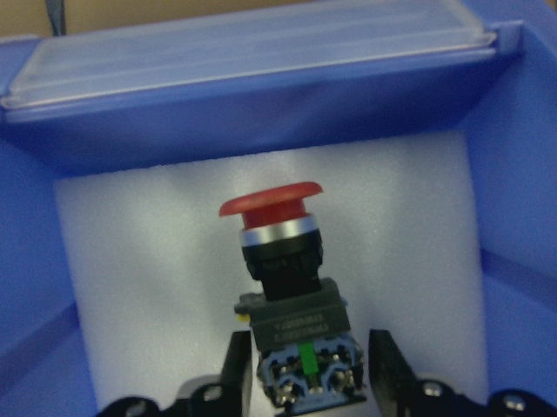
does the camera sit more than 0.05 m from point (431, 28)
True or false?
True.
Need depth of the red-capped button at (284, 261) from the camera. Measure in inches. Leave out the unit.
5.6
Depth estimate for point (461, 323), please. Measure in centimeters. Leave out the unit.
17.7
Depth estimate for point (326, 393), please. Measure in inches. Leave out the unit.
5.3
